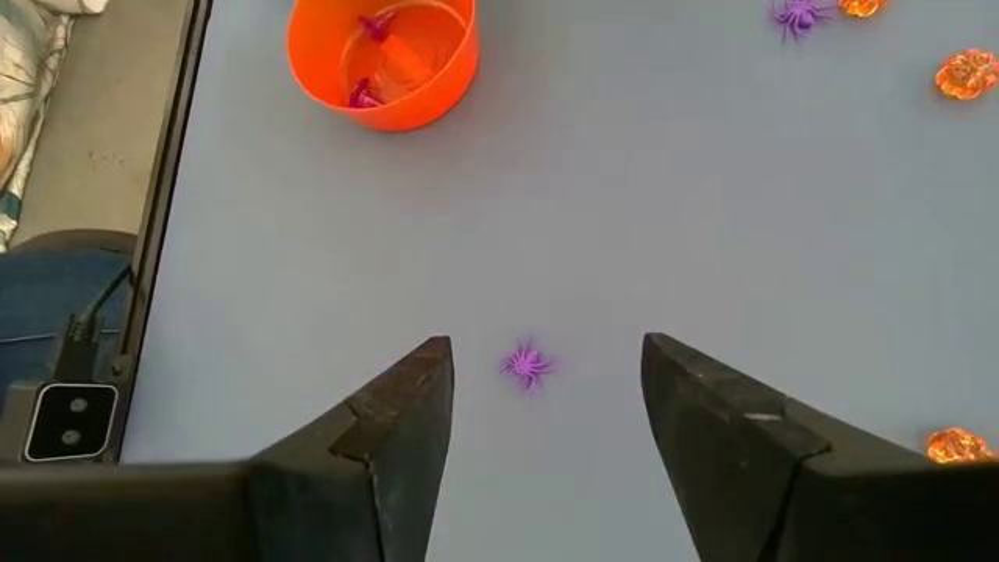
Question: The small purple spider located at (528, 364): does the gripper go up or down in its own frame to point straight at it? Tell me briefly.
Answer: Move down.

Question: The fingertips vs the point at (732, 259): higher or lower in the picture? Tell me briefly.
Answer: The fingertips are lower in the picture.

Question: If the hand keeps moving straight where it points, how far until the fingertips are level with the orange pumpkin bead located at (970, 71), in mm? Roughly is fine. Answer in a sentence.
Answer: In the gripper's forward direction, the gap from the tips to the orange pumpkin bead located at (970, 71) measures 170mm.

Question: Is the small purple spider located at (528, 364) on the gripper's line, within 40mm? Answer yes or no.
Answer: no

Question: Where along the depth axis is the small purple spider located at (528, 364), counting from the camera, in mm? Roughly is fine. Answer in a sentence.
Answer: The range from the camera to the small purple spider located at (528, 364) is 273mm.

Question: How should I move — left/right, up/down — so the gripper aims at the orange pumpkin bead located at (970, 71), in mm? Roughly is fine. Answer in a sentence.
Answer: Aiming the tool tip at the orange pumpkin bead located at (970, 71) without moving forward requires 222mm right and 65mm up.

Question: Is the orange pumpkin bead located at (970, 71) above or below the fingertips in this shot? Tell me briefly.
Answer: The orange pumpkin bead located at (970, 71) appears above the fingertips in the shot.

